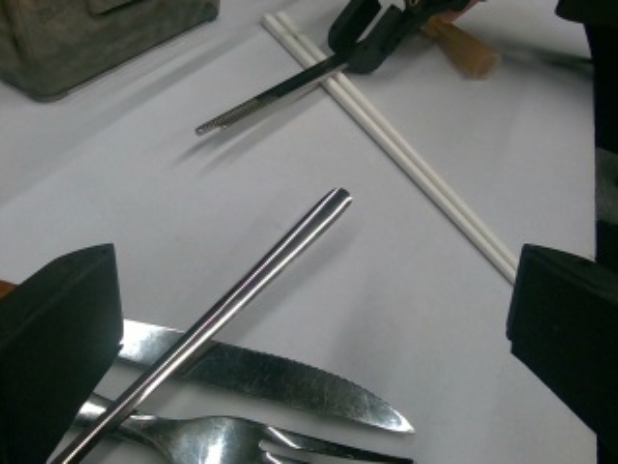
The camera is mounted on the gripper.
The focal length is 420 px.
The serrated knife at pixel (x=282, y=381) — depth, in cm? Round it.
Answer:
13 cm.
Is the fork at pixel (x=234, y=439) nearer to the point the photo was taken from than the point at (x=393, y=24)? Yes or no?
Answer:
Yes.
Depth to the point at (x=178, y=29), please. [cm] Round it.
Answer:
26 cm.
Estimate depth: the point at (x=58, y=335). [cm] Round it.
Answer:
6 cm.
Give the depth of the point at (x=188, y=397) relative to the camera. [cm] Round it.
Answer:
13 cm.
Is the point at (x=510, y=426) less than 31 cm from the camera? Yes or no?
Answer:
Yes.
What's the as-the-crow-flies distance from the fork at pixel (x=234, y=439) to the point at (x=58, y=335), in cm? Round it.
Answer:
7 cm.
